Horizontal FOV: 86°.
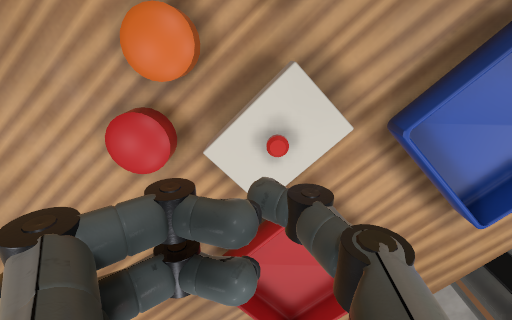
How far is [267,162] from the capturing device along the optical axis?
0.291 m

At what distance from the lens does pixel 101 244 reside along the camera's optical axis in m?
0.072

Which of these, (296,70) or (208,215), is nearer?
(208,215)

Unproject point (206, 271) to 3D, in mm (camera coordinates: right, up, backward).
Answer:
(-16, -36, -90)

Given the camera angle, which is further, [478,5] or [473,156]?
[473,156]

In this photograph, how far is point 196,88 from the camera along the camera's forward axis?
316 mm

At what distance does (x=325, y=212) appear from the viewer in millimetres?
95

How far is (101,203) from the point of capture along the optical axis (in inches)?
14.75

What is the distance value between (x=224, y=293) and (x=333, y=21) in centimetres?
28.9

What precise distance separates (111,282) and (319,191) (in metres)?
0.078

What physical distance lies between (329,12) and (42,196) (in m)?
0.425

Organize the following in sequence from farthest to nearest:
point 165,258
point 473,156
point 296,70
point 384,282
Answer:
point 473,156, point 296,70, point 165,258, point 384,282

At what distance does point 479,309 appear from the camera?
68.0 centimetres

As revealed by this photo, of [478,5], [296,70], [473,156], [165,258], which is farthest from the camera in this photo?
[473,156]

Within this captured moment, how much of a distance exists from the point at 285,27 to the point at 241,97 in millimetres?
87

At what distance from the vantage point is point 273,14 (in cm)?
28.6

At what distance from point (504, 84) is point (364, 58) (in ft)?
0.514

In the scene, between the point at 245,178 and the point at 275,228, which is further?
the point at 275,228

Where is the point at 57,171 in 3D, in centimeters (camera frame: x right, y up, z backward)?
(-25.8, -1.5, -35.8)

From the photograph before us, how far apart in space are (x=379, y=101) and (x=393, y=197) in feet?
0.431

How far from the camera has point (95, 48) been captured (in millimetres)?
302

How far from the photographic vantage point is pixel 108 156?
0.349m

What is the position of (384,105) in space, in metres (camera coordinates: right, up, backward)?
(0.149, 0.063, -0.319)
